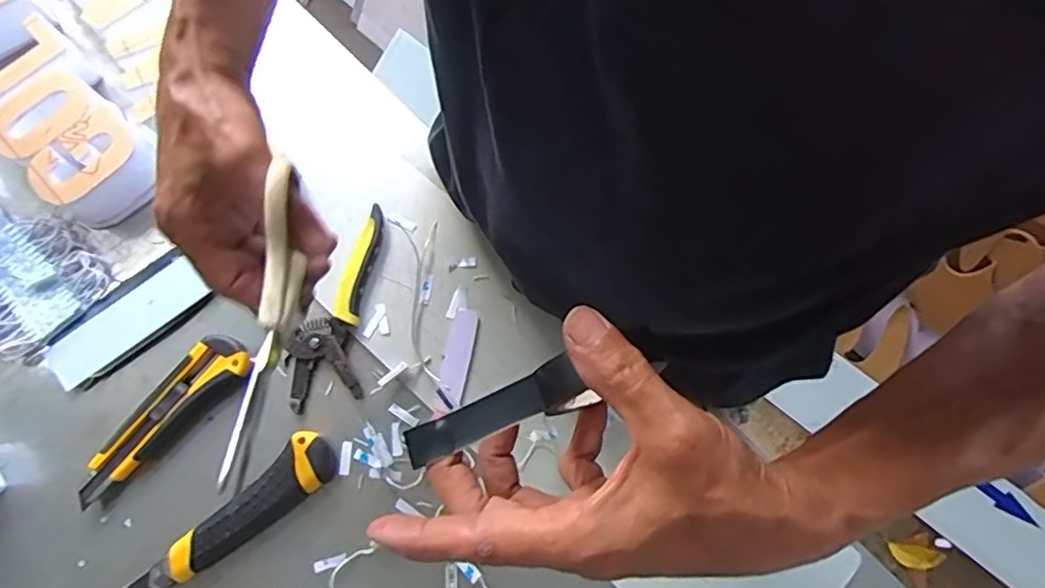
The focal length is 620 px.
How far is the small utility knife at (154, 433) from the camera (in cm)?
47.8
